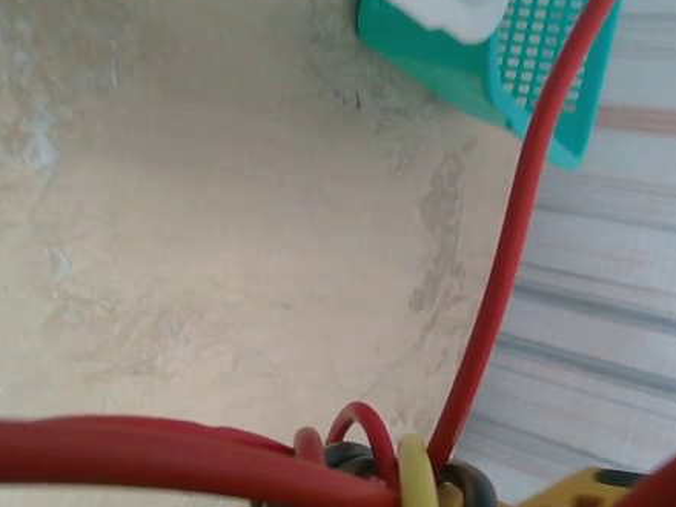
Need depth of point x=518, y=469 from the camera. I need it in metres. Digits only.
0.753
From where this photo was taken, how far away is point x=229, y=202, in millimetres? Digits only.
316
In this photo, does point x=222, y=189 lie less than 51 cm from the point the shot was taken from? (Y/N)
Y
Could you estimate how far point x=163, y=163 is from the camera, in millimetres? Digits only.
276
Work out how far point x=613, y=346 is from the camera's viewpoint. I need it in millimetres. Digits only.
701
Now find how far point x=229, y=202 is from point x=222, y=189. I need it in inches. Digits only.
0.3
